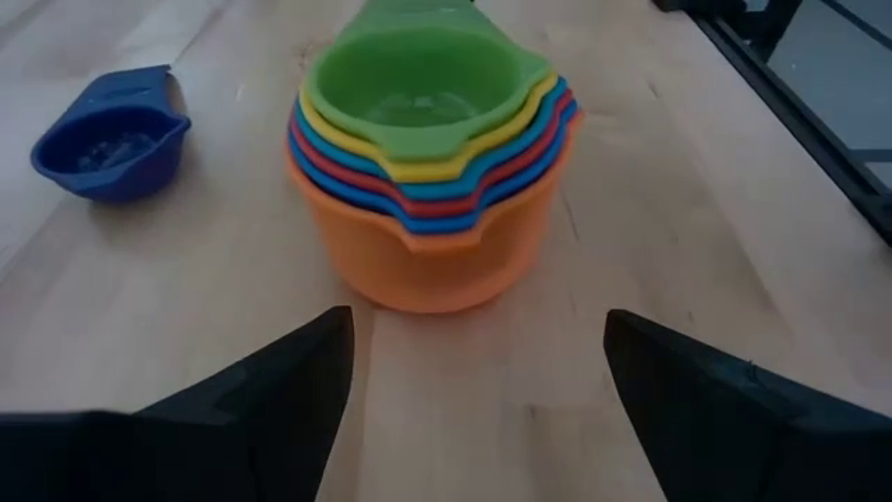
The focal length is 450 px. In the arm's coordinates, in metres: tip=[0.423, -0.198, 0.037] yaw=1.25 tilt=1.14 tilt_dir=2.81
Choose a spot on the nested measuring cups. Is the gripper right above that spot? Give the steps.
Nested measuring cups: at (424, 166)
Spot straight below the gripper: (480, 401)
Error right in the image ≈ -0.016 m
Error up in the image ≈ 0.021 m
Image right, in the arm's axes = (cos(yaw), sin(yaw)) = (cos(1.25), sin(1.25)) = (0.315, 0.949)
Image up, in the arm's axes = (-sin(yaw), cos(yaw)) = (-0.949, 0.315)
Move = error right × image right + error up × image up = -0.016 × (0.315, 0.949) + 0.021 × (-0.949, 0.315) = (-0.025, -0.009) m
Target = tip + move = (0.423, -0.198) + (-0.025, -0.009) = (0.398, -0.207) m
Length of the move = √((-0.025)² + (-0.009)²) = 0.027 m
Lined up (within 0.02 m)? 0.027 ≥ 0.02, so no
